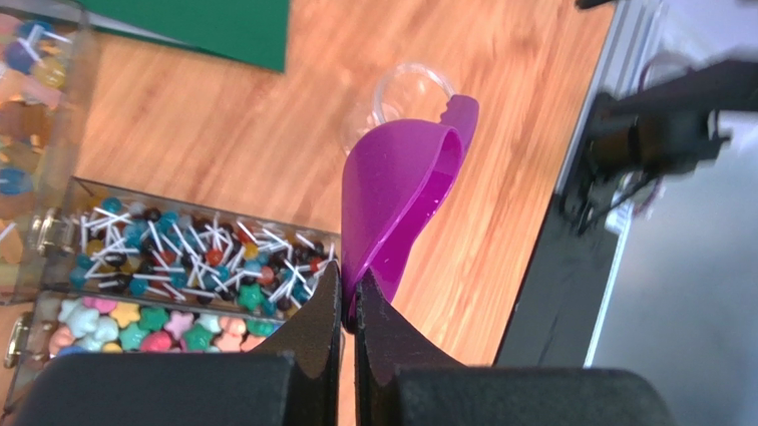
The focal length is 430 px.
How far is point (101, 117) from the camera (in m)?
0.38
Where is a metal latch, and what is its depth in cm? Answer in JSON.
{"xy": [24, 321], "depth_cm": 30.0}
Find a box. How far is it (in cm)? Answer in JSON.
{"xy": [148, 273], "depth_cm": 35.8}
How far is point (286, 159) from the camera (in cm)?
42.9
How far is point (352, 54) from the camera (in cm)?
46.9
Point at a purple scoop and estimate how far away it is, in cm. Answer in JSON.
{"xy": [406, 157], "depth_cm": 15.3}
